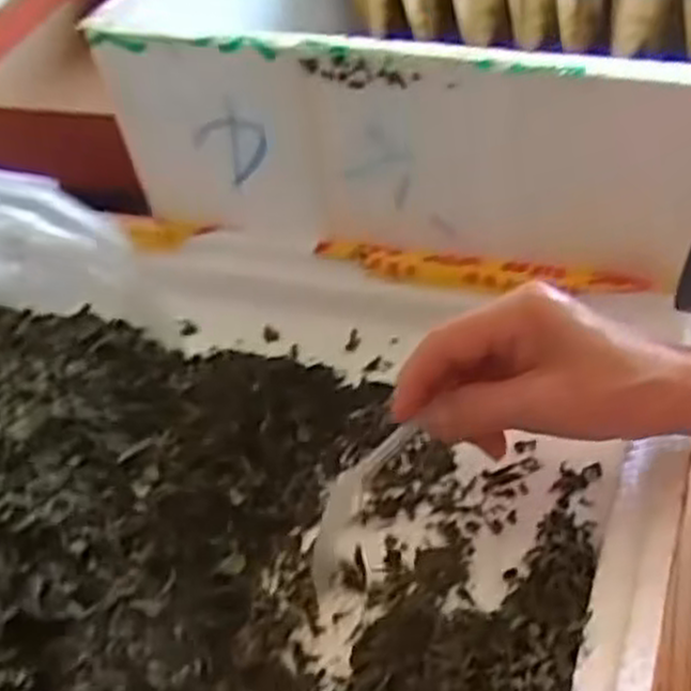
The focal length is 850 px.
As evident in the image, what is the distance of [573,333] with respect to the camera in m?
0.348

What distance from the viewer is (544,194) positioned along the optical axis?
1.577 feet

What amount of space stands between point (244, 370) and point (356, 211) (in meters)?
0.124

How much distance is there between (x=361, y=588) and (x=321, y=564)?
0.023 meters

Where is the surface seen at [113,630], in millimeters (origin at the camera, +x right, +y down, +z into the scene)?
(-93, 118, 351)

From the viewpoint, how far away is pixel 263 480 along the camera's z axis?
427mm

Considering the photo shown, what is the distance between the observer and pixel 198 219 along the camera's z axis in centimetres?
56.5

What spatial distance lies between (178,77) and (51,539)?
26.4 cm

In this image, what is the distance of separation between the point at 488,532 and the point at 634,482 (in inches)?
2.90

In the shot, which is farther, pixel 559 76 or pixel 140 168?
pixel 140 168

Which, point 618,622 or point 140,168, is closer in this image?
point 618,622

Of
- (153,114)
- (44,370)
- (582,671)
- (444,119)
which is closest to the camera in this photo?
(582,671)

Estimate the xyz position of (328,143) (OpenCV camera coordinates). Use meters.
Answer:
(-0.005, -0.107, 0.505)

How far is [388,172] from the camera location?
0.504m

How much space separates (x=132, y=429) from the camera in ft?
1.324

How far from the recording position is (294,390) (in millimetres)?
468

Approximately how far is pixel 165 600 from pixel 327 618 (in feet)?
0.230

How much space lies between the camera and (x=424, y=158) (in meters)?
0.491

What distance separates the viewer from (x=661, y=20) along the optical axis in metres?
0.697

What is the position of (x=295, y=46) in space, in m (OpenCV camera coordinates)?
(-0.021, -0.147, 0.475)

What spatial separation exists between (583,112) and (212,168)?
221 millimetres

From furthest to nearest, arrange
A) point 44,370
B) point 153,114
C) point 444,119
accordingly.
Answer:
point 153,114 → point 444,119 → point 44,370

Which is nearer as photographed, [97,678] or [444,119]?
[97,678]
